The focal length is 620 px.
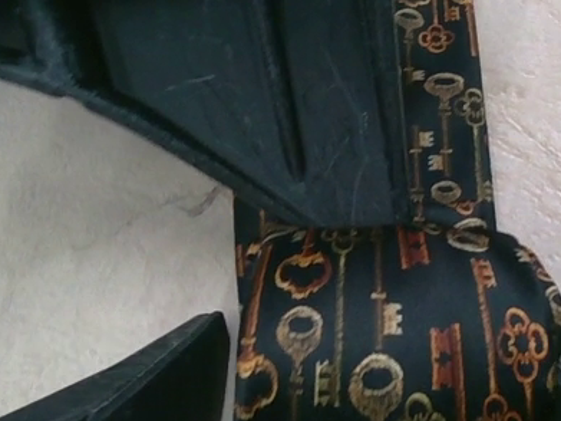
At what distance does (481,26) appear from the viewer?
0.644 ft

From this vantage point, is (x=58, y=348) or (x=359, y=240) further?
(x=58, y=348)

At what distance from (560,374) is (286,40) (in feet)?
0.257

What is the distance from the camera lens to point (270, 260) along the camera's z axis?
0.125 m

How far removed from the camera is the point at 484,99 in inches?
6.94

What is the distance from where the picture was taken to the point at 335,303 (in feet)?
0.369

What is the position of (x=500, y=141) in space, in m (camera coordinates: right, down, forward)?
(0.065, -0.020, 0.175)

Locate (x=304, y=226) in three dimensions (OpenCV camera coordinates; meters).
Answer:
(0.006, 0.003, 0.132)

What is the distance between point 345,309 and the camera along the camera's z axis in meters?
0.111

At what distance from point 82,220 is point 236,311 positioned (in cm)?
5.1

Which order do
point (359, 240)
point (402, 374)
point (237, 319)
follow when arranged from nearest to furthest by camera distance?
point (402, 374)
point (359, 240)
point (237, 319)

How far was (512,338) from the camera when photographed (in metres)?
0.104

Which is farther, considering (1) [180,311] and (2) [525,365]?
(1) [180,311]

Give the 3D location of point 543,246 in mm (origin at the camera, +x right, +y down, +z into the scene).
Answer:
(71, 10, 159)

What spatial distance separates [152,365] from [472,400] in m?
0.056

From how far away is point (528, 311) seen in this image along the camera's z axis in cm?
10.7

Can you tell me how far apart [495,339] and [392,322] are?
0.73 inches

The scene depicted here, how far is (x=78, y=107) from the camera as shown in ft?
0.650

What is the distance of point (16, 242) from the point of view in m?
0.179

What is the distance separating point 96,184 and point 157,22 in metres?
0.075

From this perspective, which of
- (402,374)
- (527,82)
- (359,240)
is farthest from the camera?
(527,82)

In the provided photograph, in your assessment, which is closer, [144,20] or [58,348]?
[144,20]

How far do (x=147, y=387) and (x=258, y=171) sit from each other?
48 mm
